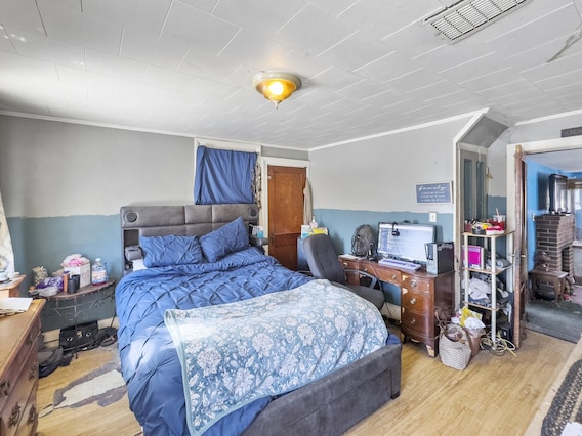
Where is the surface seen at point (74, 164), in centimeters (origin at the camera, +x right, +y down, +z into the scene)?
(-244, -60, 320)

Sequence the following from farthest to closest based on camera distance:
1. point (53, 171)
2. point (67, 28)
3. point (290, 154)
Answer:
1. point (290, 154)
2. point (53, 171)
3. point (67, 28)

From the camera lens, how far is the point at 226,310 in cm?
212

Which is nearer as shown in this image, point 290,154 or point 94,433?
point 94,433

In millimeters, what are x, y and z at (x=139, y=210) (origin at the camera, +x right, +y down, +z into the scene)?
(-1843, -93, 3499)

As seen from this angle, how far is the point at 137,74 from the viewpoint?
206 centimetres

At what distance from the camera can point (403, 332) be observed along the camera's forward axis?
10.7ft

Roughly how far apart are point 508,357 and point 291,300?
230cm

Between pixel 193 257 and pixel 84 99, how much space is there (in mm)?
1862

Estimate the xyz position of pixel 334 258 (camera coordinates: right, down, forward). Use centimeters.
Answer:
(52, 49, 356)

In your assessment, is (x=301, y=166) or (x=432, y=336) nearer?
(x=432, y=336)

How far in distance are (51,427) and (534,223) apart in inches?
256

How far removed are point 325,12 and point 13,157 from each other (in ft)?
11.0

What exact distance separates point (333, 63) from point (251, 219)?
2.78m

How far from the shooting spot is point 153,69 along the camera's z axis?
199cm

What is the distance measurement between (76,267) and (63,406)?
4.61ft

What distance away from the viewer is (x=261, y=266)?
3.48 metres

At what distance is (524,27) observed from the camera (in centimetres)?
160

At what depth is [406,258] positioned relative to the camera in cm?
359

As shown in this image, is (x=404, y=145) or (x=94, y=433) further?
(x=404, y=145)

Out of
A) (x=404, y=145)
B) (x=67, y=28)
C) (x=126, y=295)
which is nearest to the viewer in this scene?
(x=67, y=28)

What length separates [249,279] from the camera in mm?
2941

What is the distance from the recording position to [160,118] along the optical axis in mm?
3157
